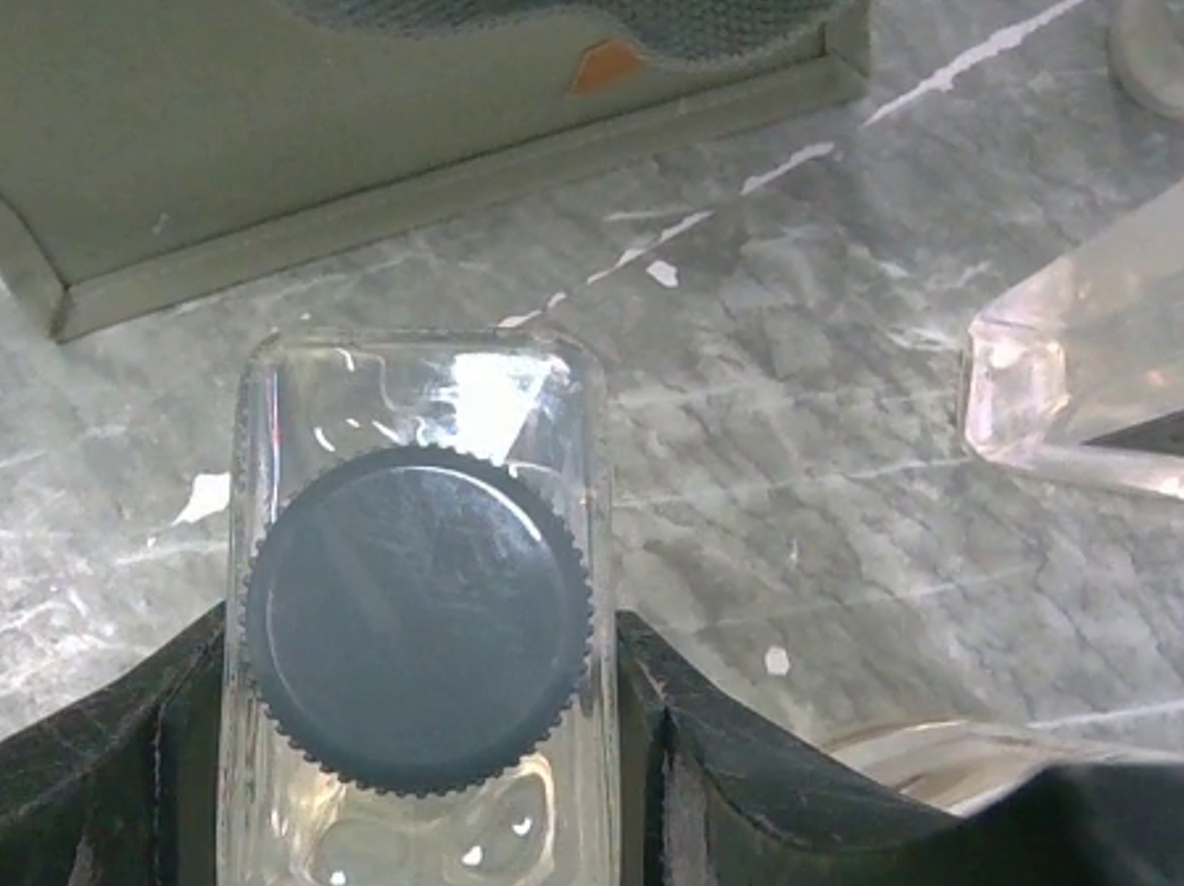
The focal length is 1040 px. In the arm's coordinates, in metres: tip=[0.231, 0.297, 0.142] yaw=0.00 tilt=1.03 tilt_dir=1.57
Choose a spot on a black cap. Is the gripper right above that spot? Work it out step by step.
Black cap: pixel (417, 594)
Spot straight below the gripper: (454, 618)
Error right in the image ≈ -0.003 m
Error up in the image ≈ 0.001 m
Image right, in the arm's axes = (cos(yaw), sin(yaw)) = (cos(0.00), sin(0.00)) = (1.000, 0.000)
Image up, in the arm's axes = (-sin(yaw), cos(yaw)) = (0.000, 1.000)
Move = error right * image right + error up * image up = -0.003 * (1.000, 0.000) + 0.001 * (0.000, 1.000) = (-0.003, 0.001) m
Goal = tip + move = (0.231, 0.297) + (-0.003, 0.001) = (0.228, 0.298) m
Distance to move = sqrt((-0.003)^2 + 0.001^2) = 0.003 m
Lined up (within 0.02 m)? 0.003 < 0.02, so yes
